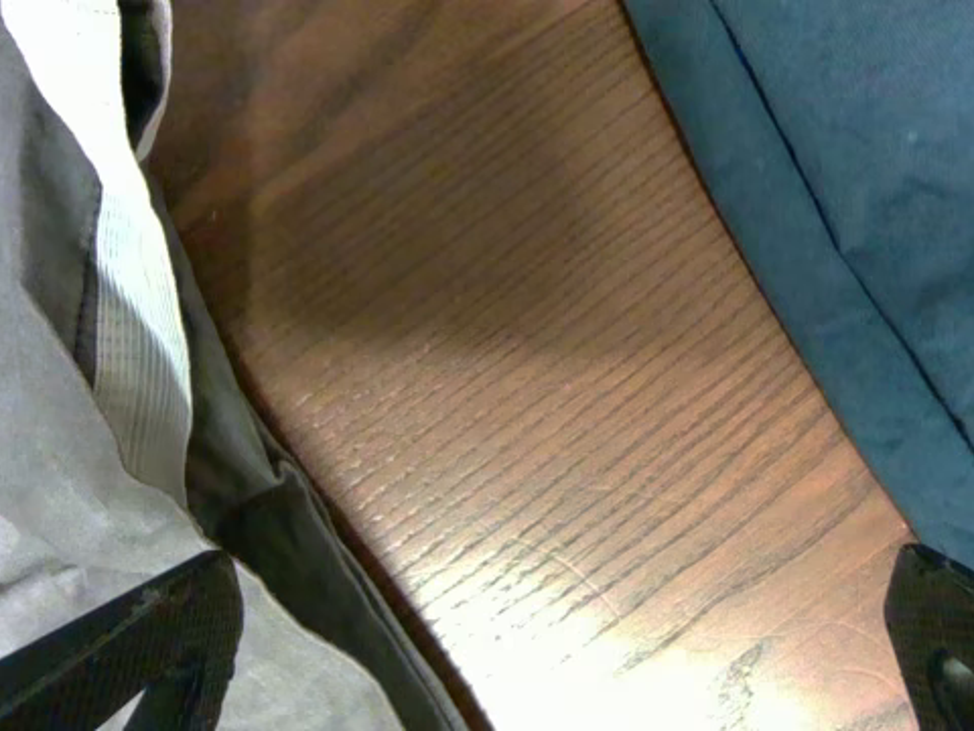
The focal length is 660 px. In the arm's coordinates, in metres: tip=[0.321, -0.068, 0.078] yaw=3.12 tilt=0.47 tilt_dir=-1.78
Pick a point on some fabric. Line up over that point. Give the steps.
Fabric: pixel (954, 149)
Going straight down, the gripper lands at: (528, 500)
Gap right in the image ≈ 0.117 m
Gap up in the image ≈ 0.099 m
Image right, in the arm's axes = (cos(yaw), sin(yaw)) = (cos(3.12), sin(3.12)) = (-1.000, 0.022)
Image up, in the arm's axes = (-sin(yaw), cos(yaw)) = (-0.022, -1.000)
Move = gap right × image right + gap up × image up = 0.117 × (-1.000, 0.022) + 0.099 × (-0.022, -1.000) = (-0.119, -0.096) m
Target = tip + move = (0.321, -0.068) + (-0.119, -0.096) = (0.202, -0.164) m
Distance to move = √((-0.119)² + (-0.096)²) = 0.153 m
Lined up already (within 0.02 m)? 0.153 ≥ 0.02, so no
